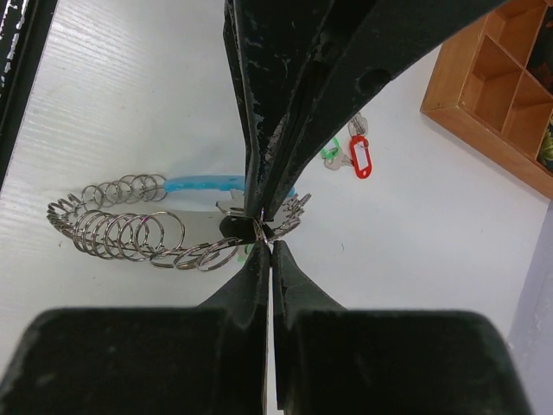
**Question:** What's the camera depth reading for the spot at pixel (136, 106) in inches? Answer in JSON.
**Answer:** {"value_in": 10.4}

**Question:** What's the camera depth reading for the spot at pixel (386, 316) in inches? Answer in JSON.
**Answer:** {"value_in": 1.3}

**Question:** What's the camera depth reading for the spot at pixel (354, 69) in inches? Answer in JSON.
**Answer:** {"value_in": 3.1}

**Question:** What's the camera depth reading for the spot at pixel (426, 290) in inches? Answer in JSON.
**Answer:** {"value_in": 17.5}

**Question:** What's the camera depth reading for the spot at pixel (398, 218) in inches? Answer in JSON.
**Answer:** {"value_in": 15.9}

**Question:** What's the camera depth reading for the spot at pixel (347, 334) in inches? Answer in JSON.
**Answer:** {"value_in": 1.3}

